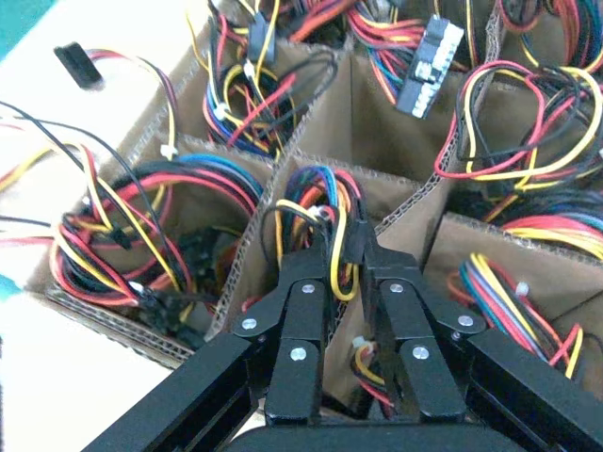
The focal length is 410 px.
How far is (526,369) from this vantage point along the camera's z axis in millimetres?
88

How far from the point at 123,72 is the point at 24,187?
87mm

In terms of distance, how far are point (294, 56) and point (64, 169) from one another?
0.15 meters

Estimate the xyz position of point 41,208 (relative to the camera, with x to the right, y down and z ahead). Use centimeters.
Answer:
(-13.6, -0.9, 21.8)

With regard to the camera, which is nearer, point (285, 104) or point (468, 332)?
point (468, 332)

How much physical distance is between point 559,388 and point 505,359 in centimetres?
1.2

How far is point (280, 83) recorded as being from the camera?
25.6cm

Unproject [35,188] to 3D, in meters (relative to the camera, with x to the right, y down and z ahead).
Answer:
(-0.141, -0.020, 0.221)

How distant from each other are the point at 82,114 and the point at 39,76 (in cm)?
4.0

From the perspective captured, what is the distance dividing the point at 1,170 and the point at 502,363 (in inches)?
9.88

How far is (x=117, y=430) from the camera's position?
0.248 ft

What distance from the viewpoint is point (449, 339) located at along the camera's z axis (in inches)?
4.12

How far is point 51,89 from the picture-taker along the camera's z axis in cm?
24.5

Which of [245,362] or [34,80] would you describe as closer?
[245,362]

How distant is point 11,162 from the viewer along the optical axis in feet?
0.73

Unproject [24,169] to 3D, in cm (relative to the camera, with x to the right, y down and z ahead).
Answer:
(-14.8, -3.0, 22.3)

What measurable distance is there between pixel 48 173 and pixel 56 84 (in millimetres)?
61

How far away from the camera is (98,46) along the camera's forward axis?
0.26 m

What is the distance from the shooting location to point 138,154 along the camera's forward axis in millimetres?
230

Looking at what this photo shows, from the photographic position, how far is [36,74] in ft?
0.81
